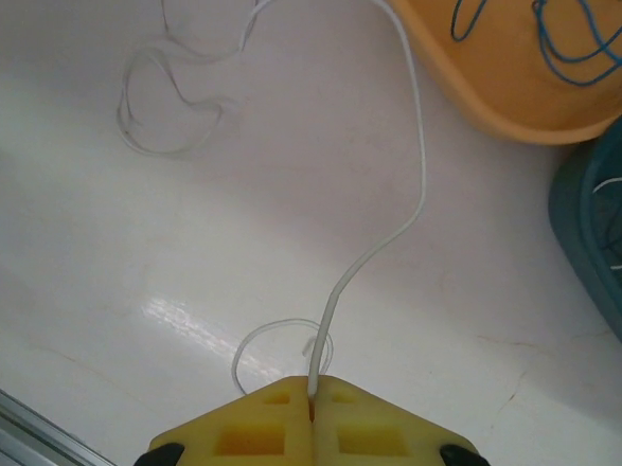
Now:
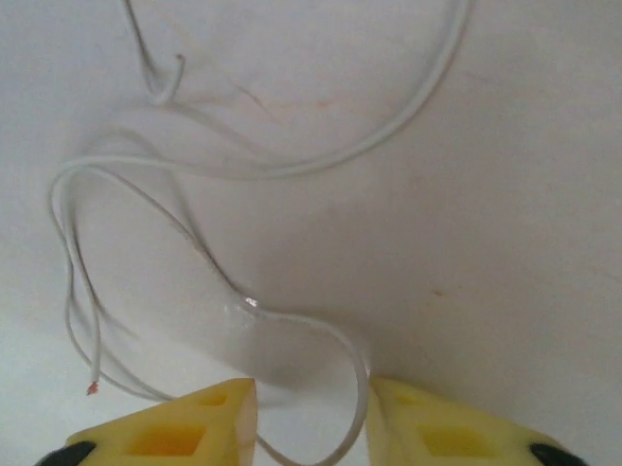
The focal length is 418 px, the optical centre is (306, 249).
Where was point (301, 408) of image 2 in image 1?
[201, 149]
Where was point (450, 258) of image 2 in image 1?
[250, 88]
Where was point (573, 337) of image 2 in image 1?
[283, 111]
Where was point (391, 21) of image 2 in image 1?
[235, 22]
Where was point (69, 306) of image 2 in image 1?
[115, 115]
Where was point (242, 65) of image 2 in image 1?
[194, 31]
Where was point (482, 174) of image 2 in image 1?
[257, 63]
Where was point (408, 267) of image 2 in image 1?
[238, 92]
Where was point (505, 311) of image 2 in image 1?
[265, 104]
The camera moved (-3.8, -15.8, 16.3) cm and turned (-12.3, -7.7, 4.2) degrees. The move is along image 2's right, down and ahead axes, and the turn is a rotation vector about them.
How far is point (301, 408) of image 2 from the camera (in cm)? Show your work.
Match in image 1: (201, 149)
Lens distortion: small
Without the rotation = (201, 149) rotated by (12.3, 7.7, -4.2) degrees = (243, 58)
Shift in y = 58 − 408 = -350 px
Pixels from centre = 58 − 249 = -191 px
Depth = (focal length × move down − pixels from centre × move ahead) ÷ shift = (418 × (-15.8) − (-191) × 16.3) ÷ (-350) = (-6604.4 − (-3113.3)) ÷ (-350) = -3491.1 ÷ (-350) = 10.0 cm
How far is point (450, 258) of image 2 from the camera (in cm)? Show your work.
Match in image 1: (250, 88)
Lens distortion: small
Without the rotation = (250, 88) rotated by (12.3, 7.7, -4.2) degrees = (287, -20)
Shift in y = -20 − 258 = -278 px
Pixels from centre = -20 − 249 = -269 px
Depth = (focal length × move down − pixels from centre × move ahead) ÷ shift = (418 × (-15.8) − (-269) × 16.3) ÷ (-278) = (-6604.4 − (-4384.7)) ÷ (-278) = -2219.7 ÷ (-278) = 8.0 cm
